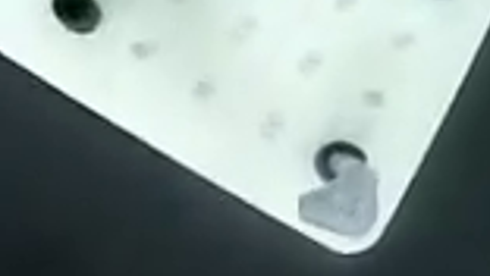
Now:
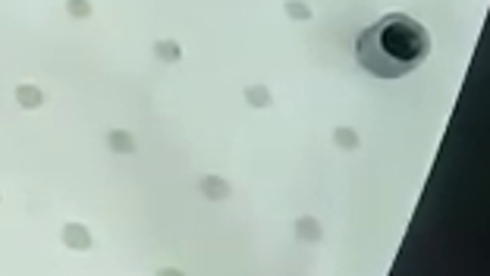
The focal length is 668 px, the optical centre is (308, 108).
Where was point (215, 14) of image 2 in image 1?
out of view
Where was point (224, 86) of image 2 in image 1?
out of view
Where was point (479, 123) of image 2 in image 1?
out of view
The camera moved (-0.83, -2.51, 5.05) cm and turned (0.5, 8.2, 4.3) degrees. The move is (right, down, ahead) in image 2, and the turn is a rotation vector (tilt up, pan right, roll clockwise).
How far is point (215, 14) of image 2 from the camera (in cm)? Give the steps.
In image 1: out of view, so can't triangulate
Depth: about 13.1 cm
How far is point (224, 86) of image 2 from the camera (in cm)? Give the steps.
In image 1: out of view, so can't triangulate
Depth: about 13.0 cm
